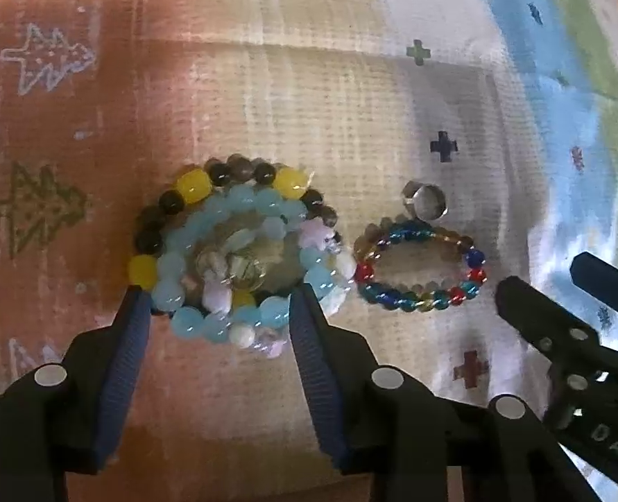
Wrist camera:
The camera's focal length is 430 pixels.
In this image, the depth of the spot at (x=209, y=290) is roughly 0.145 m.
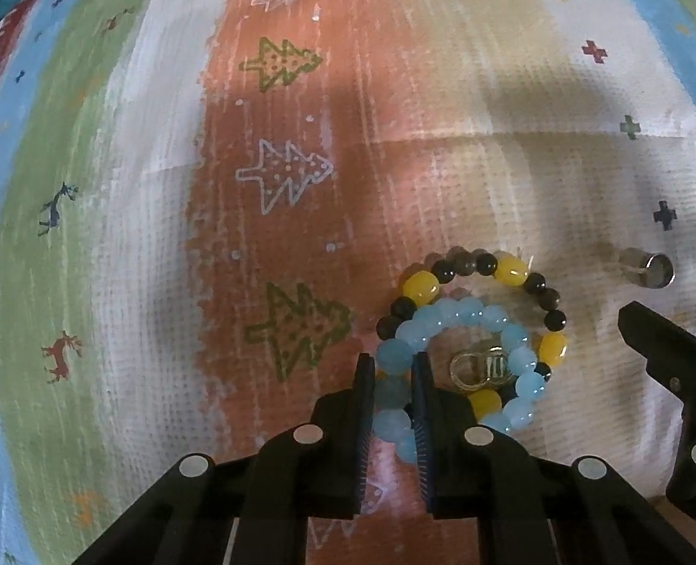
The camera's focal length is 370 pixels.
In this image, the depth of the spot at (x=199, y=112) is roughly 0.164 m.
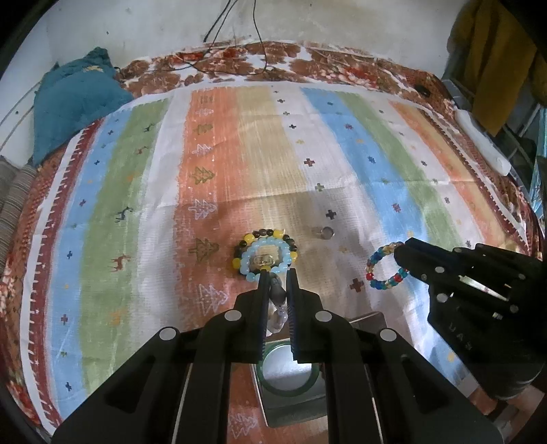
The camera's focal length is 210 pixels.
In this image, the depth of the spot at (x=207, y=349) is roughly 0.057 m.
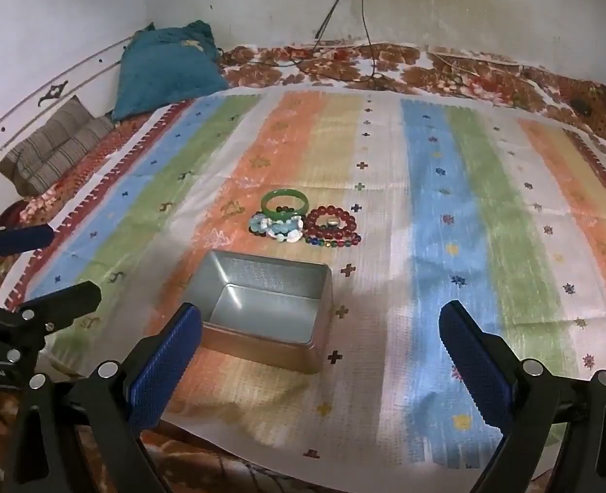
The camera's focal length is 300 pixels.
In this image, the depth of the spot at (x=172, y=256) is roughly 0.404 m.
